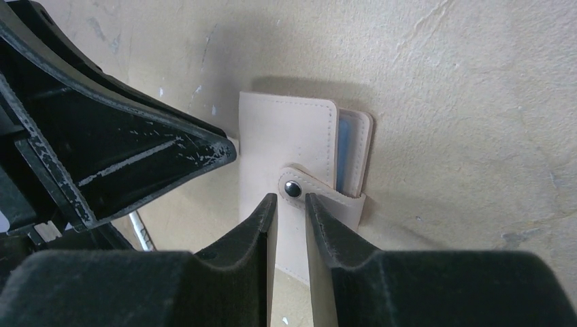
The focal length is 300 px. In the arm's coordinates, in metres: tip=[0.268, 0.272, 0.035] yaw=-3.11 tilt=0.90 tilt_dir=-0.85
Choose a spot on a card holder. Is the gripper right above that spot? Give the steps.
Card holder: pixel (287, 124)
Where the gripper would land: (302, 193)
Gap right in the image ~ -0.010 m
Gap up in the image ~ 0.035 m
Image right, in the arm's axes = (cos(yaw), sin(yaw)) = (cos(-3.11), sin(-3.11)) = (-1.000, -0.032)
Image up, in the arm's axes = (-sin(yaw), cos(yaw)) = (0.032, -1.000)
Move = gap right * image right + gap up * image up = -0.010 * (-1.000, -0.032) + 0.035 * (0.032, -1.000) = (0.011, -0.035) m
New position = tip + move = (0.268, 0.272) + (0.011, -0.035) = (0.279, 0.237) m
Distance to move = sqrt(0.011**2 + (-0.035)**2) = 0.037 m
Lined up (within 0.02 m)? 0.037 >= 0.02, so no
